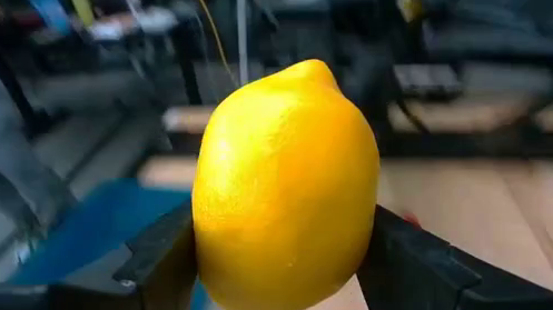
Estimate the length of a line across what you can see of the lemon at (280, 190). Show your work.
Physical size ≈ 4.4 cm
Endpoints: (194, 182), (375, 200)
Size in pixels = √((375 - 194)² + (200 - 182)²) = 182 px
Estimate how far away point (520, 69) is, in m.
0.66
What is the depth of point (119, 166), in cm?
219.9
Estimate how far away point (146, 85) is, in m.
3.18
